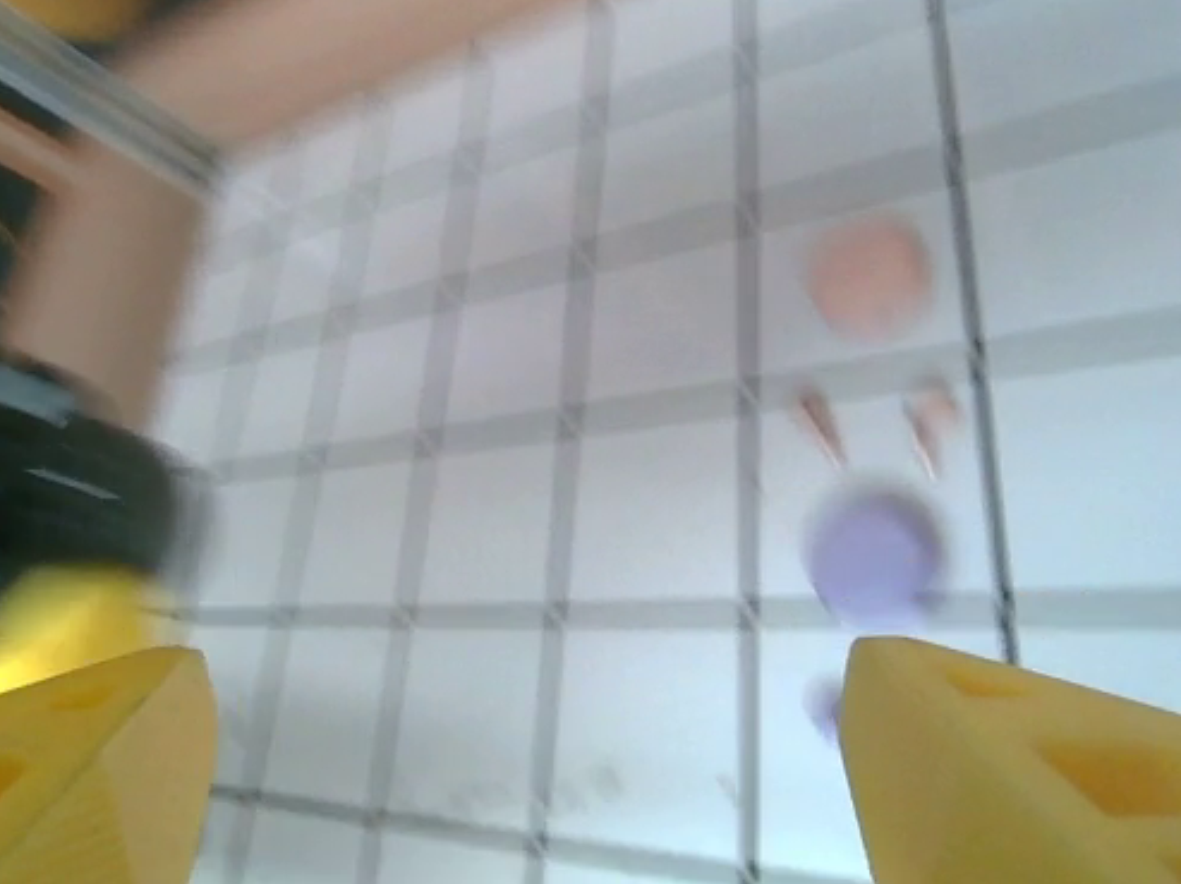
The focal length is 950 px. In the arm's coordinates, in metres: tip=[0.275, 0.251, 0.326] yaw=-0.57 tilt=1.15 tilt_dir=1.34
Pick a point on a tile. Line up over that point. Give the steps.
Tile: pixel (645, 765)
Spot straight below the gripper: (1107, 865)
Error right in the picture ≈ -0.163 m
Error up in the picture ≈ 0.046 m
Picture right, in the arm's axes = (cos(yaw), sin(yaw)) = (cos(-0.57), sin(-0.57)) = (0.842, -0.540)
Picture up, in the arm's axes = (-sin(yaw), cos(yaw)) = (0.540, 0.842)
Move = error right * picture right + error up * picture up = -0.163 * (0.842, -0.540) + 0.046 * (0.540, 0.842) = (-0.112, 0.127) m
New position = tip + move = (0.275, 0.251) + (-0.112, 0.127) = (0.163, 0.378) m
Distance to move = sqrt((-0.112)^2 + 0.127^2) = 0.169 m
Lined up before moving (within 0.02 m)? 0.169 >= 0.02, so no
